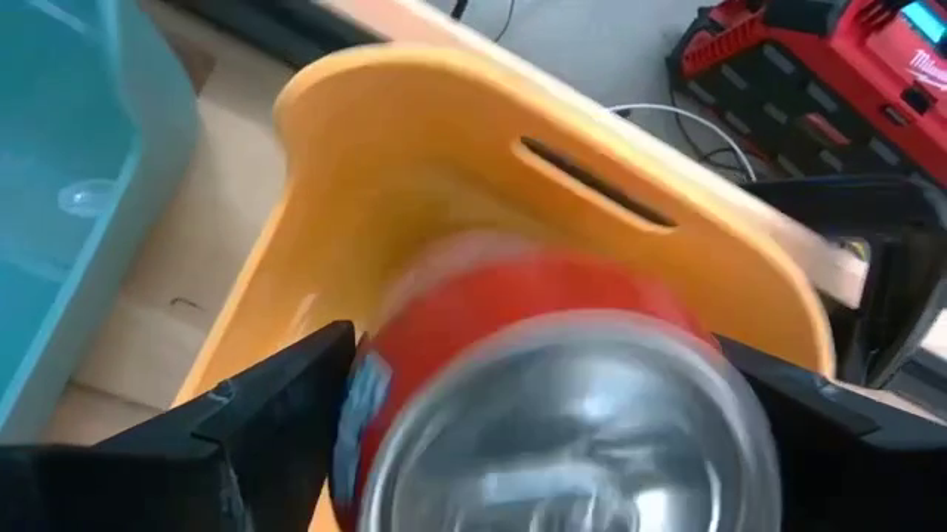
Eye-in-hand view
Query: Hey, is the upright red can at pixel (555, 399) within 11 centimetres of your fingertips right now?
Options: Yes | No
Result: Yes
